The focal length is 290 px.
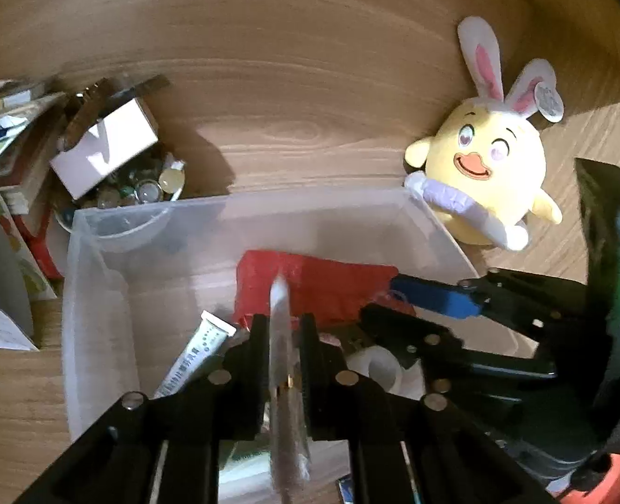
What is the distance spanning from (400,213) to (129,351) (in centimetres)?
24.7

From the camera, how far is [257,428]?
0.07 metres

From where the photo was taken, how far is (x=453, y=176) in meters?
0.29

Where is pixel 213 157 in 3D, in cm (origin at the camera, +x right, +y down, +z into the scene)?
(-9.4, -9.3, 26.1)

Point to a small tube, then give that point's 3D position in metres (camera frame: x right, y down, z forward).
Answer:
(194, 360), at (-0.070, 0.067, 0.157)

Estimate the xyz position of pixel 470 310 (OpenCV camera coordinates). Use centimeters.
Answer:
(9.4, 3.3, 14.6)

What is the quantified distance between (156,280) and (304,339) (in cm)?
14.8

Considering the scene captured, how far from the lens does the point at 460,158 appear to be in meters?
0.28

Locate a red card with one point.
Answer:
[334, 290]

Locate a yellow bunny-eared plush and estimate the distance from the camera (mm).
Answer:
(488, 182), 259 mm

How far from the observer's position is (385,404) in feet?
0.22

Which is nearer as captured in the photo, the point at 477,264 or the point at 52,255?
the point at 52,255

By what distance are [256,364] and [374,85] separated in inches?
11.45

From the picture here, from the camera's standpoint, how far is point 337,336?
0.19 meters

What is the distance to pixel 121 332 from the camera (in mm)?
154

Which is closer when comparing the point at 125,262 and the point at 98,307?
the point at 98,307

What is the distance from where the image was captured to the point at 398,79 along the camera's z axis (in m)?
0.27

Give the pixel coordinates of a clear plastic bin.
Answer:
(75,294)

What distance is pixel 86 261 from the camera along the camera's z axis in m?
0.12

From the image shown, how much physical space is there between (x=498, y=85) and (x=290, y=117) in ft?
0.85

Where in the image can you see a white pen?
(280, 369)

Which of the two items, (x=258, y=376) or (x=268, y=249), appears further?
(x=268, y=249)
